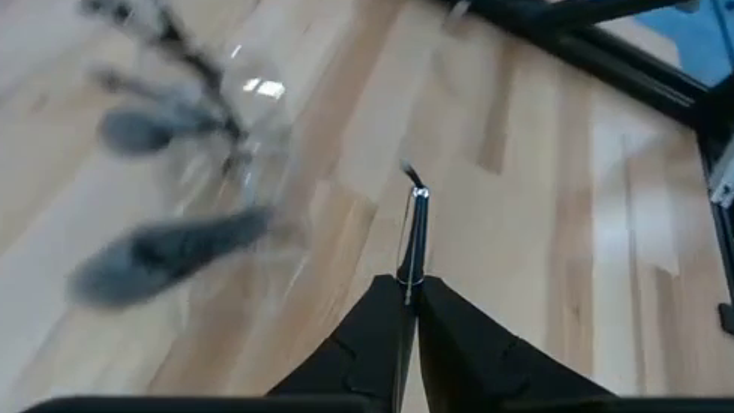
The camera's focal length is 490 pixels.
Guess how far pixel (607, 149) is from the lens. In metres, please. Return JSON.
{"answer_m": 0.476}
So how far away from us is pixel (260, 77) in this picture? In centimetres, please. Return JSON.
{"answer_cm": 37.1}
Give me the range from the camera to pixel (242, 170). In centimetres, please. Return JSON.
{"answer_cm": 32.0}
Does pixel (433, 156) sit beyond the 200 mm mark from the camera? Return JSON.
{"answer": true}
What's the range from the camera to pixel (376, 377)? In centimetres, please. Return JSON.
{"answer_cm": 6.2}
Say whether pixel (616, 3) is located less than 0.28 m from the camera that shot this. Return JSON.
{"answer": false}
